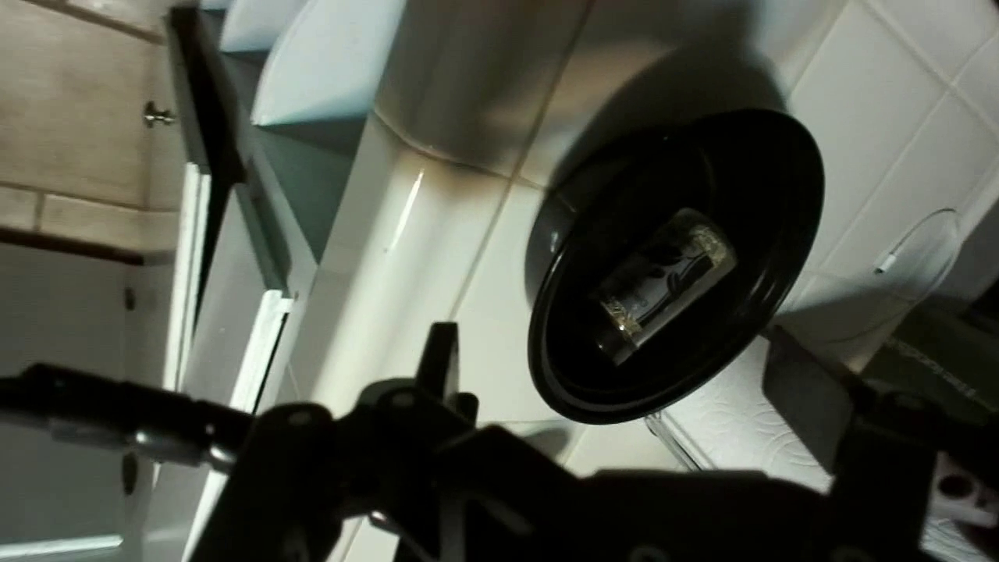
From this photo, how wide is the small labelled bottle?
Just about 4.2 centimetres.
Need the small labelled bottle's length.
Best guess, 8.9 centimetres.
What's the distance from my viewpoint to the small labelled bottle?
Its depth is about 31.2 centimetres.
